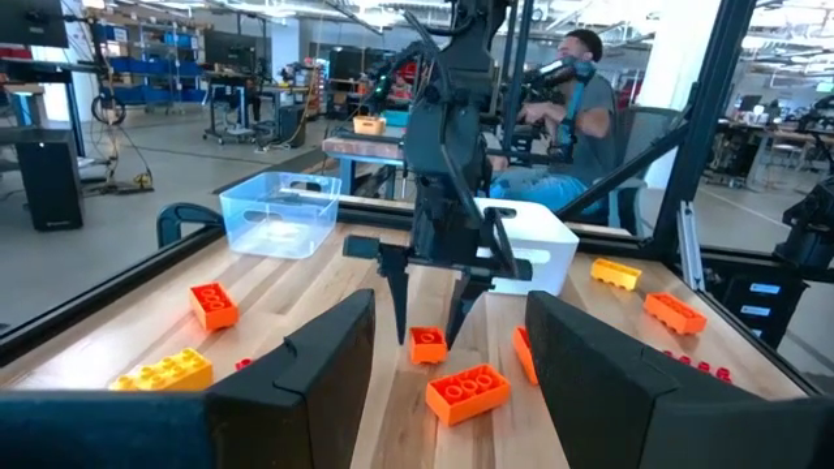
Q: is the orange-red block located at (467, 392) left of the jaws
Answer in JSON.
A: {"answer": false}
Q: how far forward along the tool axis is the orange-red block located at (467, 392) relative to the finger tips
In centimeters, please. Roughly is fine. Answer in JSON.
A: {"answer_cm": 19}
